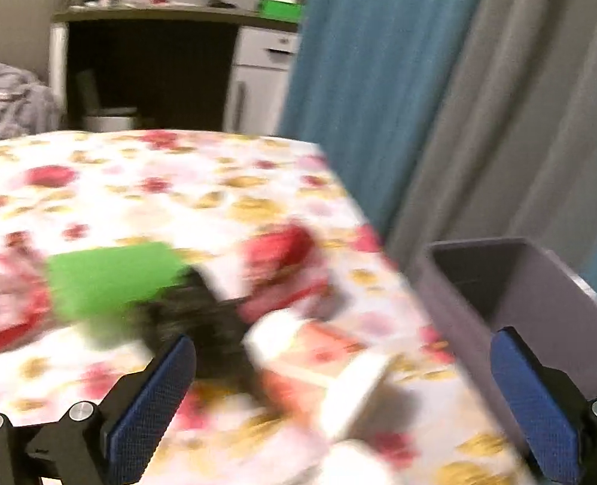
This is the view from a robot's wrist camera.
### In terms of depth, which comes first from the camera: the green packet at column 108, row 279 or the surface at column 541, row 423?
The surface at column 541, row 423.

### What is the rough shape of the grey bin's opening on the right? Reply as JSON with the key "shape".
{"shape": "rectangular"}

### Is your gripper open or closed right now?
My gripper is open, with a wide gap between its two fingers.

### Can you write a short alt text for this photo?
A blurry view from a gripper of assorted colourful items on a flower-patterned surface, with a grey bin beside it and curtains behind.

